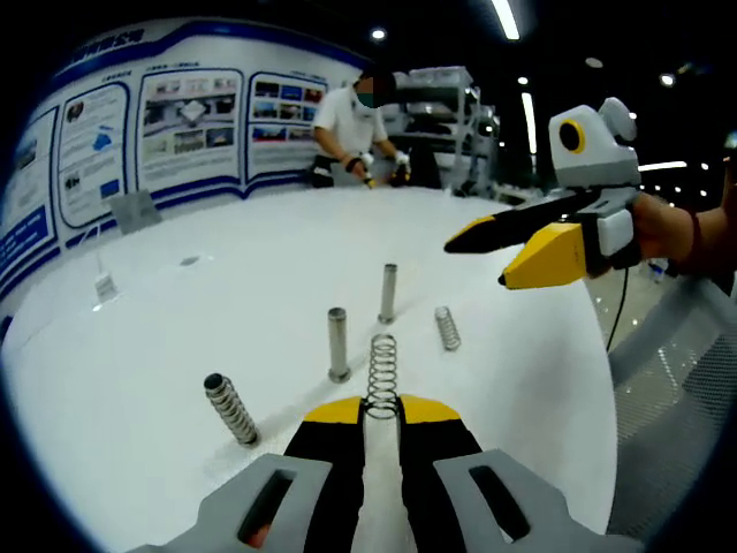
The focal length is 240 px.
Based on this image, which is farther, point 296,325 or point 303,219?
point 303,219

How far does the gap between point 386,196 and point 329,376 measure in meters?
1.00

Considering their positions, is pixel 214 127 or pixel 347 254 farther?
pixel 214 127

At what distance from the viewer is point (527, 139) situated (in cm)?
368.9

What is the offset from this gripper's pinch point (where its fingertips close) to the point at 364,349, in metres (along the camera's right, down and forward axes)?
(-0.011, -0.001, 0.087)

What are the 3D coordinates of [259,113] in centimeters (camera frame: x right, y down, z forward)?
(-104.1, -154.0, 165.8)

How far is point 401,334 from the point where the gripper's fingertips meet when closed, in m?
0.11

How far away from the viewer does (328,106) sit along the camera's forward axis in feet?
3.61

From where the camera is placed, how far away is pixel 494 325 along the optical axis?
9.43 inches

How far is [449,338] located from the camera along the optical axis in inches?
8.23

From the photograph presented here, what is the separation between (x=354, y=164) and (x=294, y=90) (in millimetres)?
1606

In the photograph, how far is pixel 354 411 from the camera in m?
0.09

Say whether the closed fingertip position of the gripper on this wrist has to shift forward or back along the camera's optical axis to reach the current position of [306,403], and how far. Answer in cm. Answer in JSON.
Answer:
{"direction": "forward", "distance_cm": 3.3}

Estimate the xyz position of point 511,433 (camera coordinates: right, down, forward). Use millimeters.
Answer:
(95, 104, 125)

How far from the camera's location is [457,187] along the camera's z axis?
1.33 meters

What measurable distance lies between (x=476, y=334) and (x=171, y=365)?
11.45 inches

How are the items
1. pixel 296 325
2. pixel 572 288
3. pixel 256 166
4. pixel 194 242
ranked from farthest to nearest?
pixel 256 166, pixel 194 242, pixel 572 288, pixel 296 325

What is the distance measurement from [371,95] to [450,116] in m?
2.68

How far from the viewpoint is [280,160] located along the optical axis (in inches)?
81.66

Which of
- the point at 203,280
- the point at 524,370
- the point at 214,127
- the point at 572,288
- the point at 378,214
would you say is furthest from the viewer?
the point at 214,127

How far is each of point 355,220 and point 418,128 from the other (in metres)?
2.05

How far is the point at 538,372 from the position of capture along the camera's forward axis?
174mm

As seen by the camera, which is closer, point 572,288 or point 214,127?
point 572,288

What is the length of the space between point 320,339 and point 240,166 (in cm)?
221.5

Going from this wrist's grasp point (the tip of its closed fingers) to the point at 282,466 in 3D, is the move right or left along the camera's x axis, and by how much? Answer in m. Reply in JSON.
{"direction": "left", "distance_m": 0.031}

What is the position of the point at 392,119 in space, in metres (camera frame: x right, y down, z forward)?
(0.198, -1.762, 2.215)

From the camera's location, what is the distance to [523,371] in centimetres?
17.8
